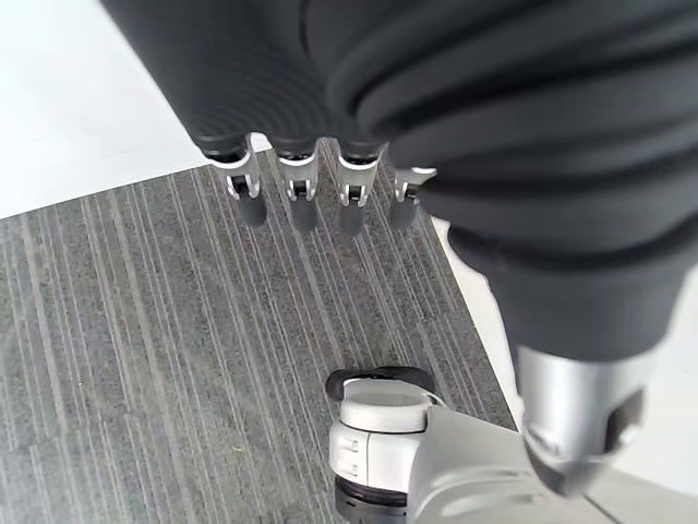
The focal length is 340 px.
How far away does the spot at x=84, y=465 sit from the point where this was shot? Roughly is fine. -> Roughly 0.58 meters from the viewpoint.
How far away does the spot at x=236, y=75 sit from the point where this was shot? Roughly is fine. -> Roughly 0.06 meters from the viewpoint.
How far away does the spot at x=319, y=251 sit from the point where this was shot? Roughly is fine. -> Roughly 0.68 meters from the viewpoint.
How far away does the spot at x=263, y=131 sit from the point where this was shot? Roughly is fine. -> Roughly 0.08 meters from the viewpoint.
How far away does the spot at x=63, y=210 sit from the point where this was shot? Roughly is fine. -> Roughly 0.66 meters from the viewpoint.
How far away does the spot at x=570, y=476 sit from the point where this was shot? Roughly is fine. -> Roughly 0.09 meters from the viewpoint.
